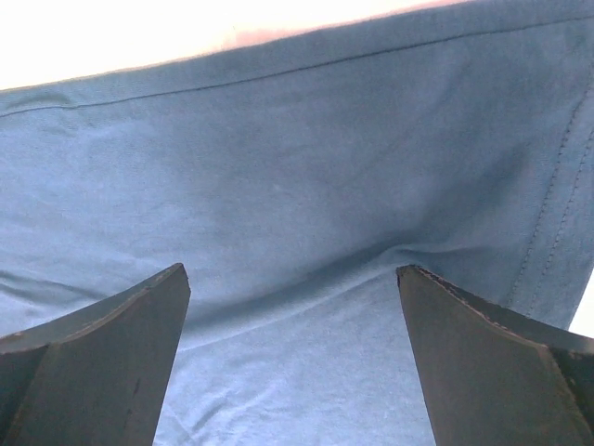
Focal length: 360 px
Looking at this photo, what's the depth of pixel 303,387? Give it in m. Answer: 0.210 m
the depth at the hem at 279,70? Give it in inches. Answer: 5.2 in
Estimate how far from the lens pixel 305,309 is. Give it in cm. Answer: 18.2 cm
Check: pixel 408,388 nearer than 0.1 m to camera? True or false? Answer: false
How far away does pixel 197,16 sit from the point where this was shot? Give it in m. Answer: 0.141 m
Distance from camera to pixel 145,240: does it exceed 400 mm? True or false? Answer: false
